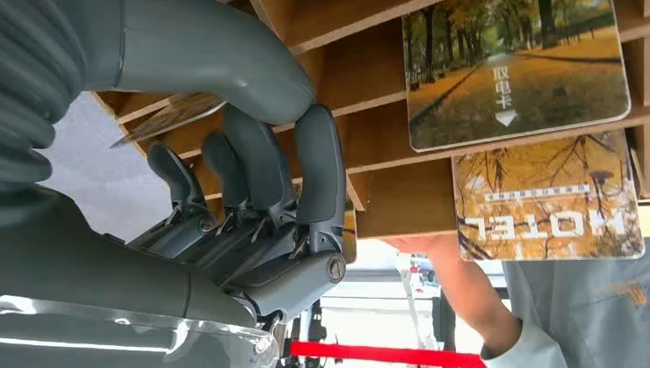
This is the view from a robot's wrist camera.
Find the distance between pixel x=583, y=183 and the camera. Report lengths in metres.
The depth is 0.136 metres.

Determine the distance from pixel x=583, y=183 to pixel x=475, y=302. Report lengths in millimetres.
About 513 millimetres, straight-line.

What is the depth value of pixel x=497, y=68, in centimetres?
Pixel x=497, y=68 sits about 11.0 centimetres away.

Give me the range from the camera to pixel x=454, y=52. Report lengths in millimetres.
It's about 116 millimetres away.

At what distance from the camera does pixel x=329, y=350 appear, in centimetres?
Estimated at 139.2 centimetres.

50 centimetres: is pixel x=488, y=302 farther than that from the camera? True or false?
True.

